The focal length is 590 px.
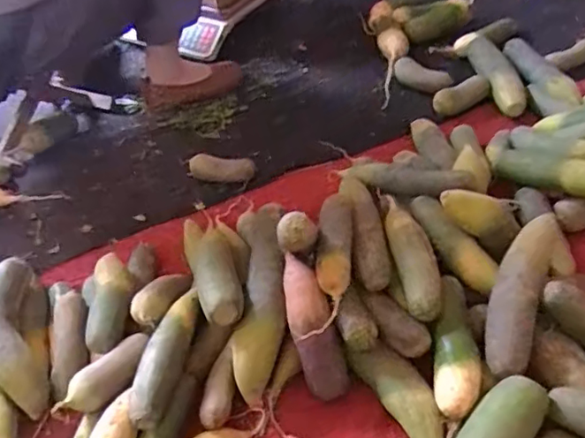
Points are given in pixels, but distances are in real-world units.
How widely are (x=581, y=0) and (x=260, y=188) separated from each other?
3.397ft

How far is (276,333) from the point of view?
2.469 ft

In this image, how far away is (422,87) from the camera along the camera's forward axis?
125.0 cm

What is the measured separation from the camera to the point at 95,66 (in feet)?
4.19

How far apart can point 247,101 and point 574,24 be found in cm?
88.3

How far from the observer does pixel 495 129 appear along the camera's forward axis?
114.0cm

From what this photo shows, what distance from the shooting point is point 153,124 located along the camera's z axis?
122.6 centimetres

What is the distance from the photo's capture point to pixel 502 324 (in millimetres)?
698

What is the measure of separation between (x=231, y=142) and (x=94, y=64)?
0.35m

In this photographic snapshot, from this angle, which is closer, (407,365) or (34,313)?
(407,365)

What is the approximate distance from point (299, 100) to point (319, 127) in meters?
0.07

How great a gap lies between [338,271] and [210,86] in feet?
2.04

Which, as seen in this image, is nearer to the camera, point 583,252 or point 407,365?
point 407,365

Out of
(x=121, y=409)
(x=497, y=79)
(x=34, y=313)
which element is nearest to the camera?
(x=121, y=409)

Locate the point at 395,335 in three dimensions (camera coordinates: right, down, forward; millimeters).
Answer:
(127, 144, 735)

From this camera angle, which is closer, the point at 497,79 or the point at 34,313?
the point at 34,313

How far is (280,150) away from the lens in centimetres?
123.9

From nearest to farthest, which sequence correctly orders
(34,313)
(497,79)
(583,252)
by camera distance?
(34,313)
(583,252)
(497,79)

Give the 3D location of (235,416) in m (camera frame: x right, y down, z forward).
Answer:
(-0.071, 0.245, 0.738)

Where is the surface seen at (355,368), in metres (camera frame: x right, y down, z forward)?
(0.079, 0.186, 0.739)

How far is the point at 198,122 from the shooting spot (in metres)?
1.20

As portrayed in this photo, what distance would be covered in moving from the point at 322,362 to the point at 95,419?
0.923ft

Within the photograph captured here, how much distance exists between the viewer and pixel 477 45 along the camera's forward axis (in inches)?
51.00
